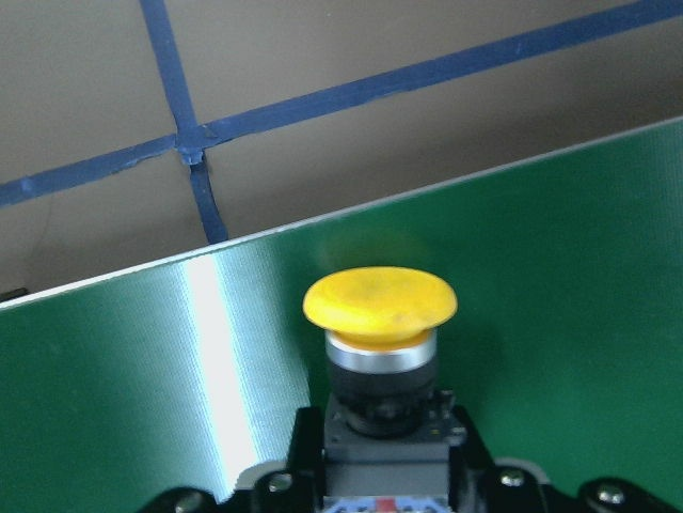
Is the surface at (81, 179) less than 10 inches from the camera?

Yes

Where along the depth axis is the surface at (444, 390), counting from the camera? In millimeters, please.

Depth: 152 millimeters.

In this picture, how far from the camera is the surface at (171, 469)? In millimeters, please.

Depth: 163 millimeters.

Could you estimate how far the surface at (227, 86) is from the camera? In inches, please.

The depth is 8.3 inches.

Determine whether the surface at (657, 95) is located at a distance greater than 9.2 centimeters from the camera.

Yes

